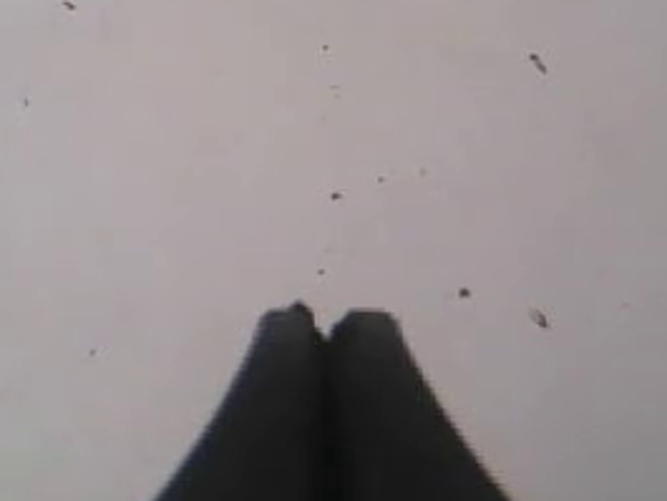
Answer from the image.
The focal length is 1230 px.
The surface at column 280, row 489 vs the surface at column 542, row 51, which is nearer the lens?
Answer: The surface at column 280, row 489
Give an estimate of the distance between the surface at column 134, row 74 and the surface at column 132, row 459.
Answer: 0.120 metres
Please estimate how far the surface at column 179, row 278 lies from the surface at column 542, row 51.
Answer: 0.118 metres
